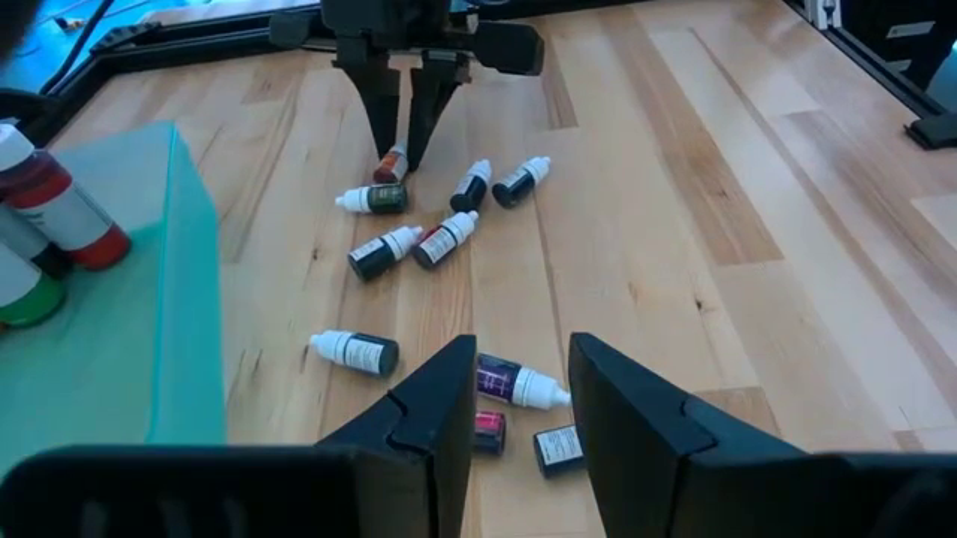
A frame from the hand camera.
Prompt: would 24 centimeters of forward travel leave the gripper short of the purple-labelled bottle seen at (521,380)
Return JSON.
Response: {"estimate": false}

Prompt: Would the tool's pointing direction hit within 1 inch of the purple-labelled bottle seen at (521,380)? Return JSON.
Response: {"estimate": false}

